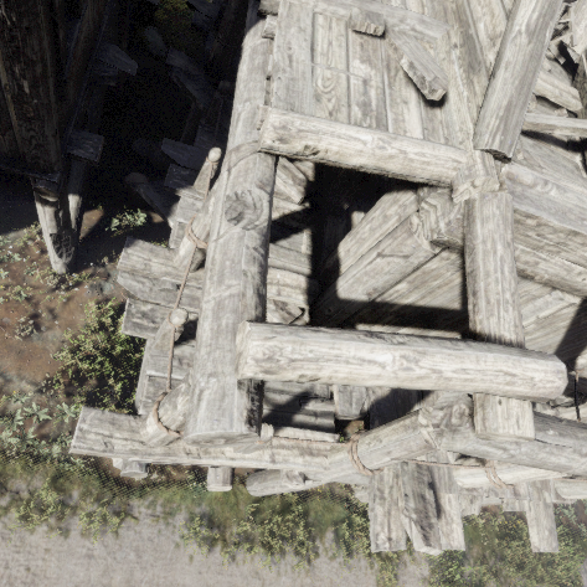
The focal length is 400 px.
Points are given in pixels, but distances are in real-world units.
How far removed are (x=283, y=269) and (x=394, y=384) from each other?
3.78 m

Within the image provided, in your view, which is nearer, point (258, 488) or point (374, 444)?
point (374, 444)

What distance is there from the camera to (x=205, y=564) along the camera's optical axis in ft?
20.3

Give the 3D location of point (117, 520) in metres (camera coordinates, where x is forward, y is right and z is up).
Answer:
(5.94, -2.75, -3.56)

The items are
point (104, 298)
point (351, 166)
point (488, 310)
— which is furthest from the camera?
point (104, 298)

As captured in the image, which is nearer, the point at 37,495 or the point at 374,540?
the point at 374,540

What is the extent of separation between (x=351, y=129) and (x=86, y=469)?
6.30 m

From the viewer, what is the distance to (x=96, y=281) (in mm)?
7635

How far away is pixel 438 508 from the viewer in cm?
566

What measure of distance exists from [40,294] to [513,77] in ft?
25.3

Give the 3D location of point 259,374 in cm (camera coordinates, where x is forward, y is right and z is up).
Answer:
(277, -24, -58)

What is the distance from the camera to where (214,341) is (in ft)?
10.1

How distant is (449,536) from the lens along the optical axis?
5.53 meters

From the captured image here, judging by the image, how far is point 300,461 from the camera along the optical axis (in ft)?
16.2

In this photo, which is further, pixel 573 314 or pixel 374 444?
pixel 573 314

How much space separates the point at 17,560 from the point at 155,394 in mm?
3324

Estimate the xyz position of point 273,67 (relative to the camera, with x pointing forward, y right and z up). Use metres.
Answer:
(4.41, -0.21, 2.39)

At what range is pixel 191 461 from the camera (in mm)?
4582

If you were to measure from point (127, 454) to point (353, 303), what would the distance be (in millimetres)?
3419

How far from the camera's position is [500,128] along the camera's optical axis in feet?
13.6

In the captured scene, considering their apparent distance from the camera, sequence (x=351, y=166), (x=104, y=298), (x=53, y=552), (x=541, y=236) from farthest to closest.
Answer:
(x=104, y=298), (x=53, y=552), (x=541, y=236), (x=351, y=166)

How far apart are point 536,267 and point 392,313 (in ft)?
6.41

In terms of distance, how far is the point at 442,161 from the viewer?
4203mm
